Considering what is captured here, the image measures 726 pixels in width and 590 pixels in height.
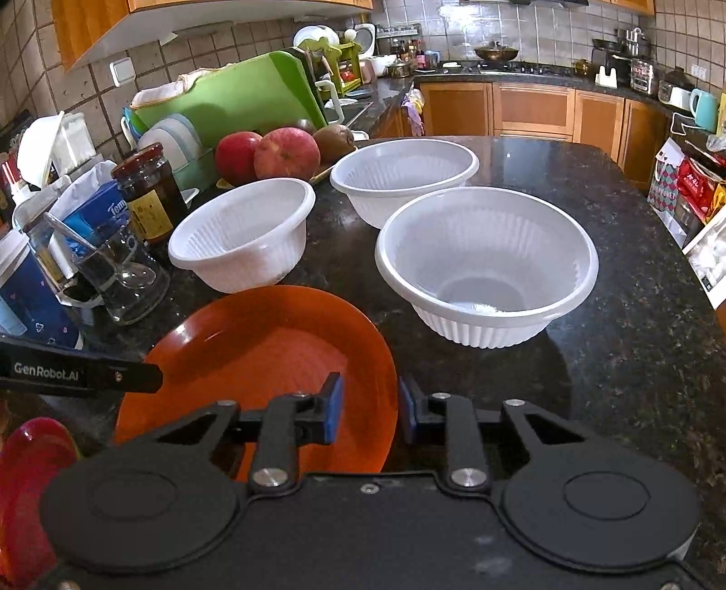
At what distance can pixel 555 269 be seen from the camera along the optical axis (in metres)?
0.190

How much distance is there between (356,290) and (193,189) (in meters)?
0.361

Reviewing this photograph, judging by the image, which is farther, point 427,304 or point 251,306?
point 251,306

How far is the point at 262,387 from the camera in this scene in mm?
200

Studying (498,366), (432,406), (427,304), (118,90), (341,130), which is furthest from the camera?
(118,90)

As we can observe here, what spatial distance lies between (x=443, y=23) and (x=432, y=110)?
2.972ft

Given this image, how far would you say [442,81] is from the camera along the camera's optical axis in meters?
1.907

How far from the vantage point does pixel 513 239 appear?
0.718ft

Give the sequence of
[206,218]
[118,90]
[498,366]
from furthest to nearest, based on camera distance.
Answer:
[118,90] > [206,218] > [498,366]

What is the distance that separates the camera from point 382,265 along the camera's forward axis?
6.90 inches

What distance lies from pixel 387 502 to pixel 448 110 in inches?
96.85

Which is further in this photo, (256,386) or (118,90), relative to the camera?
(118,90)

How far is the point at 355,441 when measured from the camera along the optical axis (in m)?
0.166

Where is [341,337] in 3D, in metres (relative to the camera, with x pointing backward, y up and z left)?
(-0.212, -0.024, 0.021)

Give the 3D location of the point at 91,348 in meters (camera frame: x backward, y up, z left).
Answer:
(-0.262, -0.051, 0.297)

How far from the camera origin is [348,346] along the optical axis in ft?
0.680

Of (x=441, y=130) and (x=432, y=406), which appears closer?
(x=432, y=406)

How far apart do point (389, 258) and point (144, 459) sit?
0.154 metres

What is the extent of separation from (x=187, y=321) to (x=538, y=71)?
8.478 feet

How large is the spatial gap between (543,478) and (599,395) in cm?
14.8

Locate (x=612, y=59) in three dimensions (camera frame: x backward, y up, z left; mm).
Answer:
(-1486, 1719, -1706)

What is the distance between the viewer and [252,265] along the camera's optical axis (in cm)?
23.1

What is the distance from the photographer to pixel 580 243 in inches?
6.69
